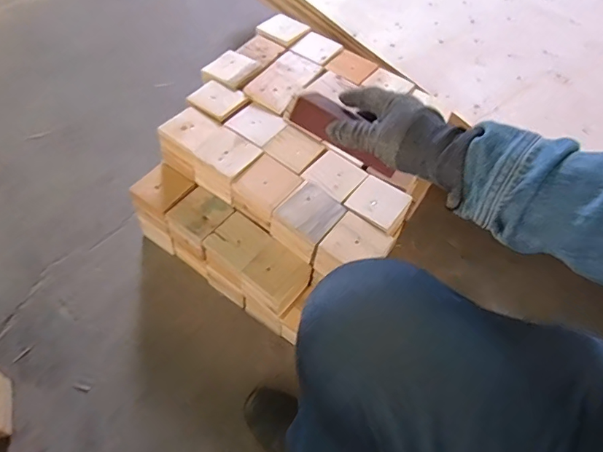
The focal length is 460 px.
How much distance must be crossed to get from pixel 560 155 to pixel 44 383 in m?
0.889

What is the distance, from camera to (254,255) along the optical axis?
822 millimetres

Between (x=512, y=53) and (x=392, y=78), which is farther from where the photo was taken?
(x=512, y=53)

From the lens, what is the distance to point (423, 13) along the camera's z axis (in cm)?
126.9

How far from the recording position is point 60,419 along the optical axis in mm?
810

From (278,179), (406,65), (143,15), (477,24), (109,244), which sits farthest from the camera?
(143,15)

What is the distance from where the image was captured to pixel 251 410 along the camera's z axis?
815 mm

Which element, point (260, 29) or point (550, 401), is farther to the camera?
point (260, 29)

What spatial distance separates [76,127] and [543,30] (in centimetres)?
125.4

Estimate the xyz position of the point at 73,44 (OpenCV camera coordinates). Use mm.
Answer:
(-705, -563, 1423)

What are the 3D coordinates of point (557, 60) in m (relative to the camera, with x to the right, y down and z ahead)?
(0.665, -0.432, 1.191)

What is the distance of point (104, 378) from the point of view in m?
0.847

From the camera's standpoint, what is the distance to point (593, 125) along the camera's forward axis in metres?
1.070

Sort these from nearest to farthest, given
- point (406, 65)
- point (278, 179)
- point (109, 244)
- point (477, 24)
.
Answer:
point (278, 179)
point (109, 244)
point (406, 65)
point (477, 24)

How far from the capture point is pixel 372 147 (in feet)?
1.607

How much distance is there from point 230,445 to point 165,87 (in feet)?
3.102

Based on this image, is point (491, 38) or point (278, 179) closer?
point (278, 179)

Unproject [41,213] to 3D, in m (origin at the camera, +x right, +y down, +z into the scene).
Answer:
(-0.576, -0.028, 1.021)

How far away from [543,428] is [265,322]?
611 mm

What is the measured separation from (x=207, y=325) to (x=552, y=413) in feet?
2.189

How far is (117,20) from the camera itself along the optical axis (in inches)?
58.87

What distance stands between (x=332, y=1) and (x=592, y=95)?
0.701m

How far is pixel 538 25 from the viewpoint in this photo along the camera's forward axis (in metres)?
1.257
